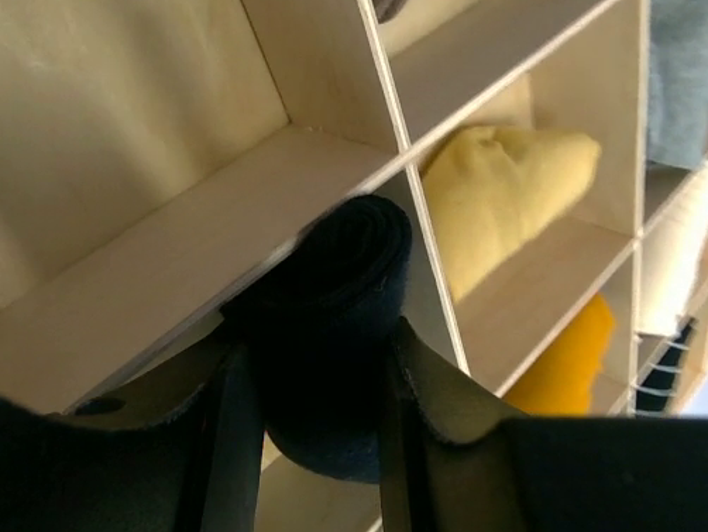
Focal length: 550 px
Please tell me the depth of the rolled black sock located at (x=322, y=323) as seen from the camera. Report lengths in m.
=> About 0.11 meters
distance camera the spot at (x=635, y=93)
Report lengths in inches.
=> About 8 inches
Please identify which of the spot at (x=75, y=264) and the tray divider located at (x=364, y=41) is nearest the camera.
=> The tray divider located at (x=364, y=41)
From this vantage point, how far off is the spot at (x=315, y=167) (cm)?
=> About 13 centimeters
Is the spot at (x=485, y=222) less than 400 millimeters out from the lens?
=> Yes
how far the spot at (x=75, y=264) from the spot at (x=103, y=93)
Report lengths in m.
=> About 0.04 meters
